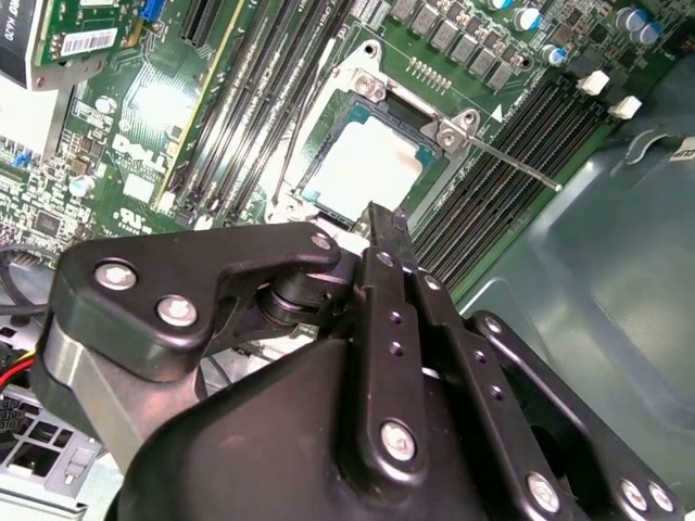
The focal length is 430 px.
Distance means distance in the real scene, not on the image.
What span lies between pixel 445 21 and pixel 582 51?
0.06 m

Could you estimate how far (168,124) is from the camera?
7.98 inches

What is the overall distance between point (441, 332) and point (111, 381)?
6.8 cm

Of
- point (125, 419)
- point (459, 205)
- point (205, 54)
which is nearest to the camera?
point (125, 419)

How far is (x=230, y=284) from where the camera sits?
0.296 feet

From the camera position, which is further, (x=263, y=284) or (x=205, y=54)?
(x=205, y=54)

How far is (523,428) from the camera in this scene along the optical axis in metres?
0.08

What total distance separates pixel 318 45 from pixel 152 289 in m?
0.15

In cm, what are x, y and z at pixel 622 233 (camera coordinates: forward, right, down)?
(17.9, 11.6, -1.0)

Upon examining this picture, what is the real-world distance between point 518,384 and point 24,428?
261 mm

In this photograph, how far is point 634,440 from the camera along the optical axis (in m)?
0.14

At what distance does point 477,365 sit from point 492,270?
0.531 ft

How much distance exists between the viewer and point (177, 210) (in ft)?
0.69

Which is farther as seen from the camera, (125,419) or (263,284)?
(263,284)

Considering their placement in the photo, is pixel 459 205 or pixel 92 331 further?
pixel 459 205

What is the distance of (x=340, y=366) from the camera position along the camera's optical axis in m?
0.08

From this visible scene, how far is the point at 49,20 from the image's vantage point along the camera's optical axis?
11.9 centimetres

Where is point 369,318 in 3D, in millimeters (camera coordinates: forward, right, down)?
(90, 5, 13)

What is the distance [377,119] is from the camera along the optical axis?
0.20 meters

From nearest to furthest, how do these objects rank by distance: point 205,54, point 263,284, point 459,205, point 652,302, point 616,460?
1. point 616,460
2. point 263,284
3. point 652,302
4. point 205,54
5. point 459,205

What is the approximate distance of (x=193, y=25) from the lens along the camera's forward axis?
0.567 feet

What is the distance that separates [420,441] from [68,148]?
0.22 m

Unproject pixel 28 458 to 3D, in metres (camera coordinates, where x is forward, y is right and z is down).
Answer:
(0.223, -0.167, 0.105)
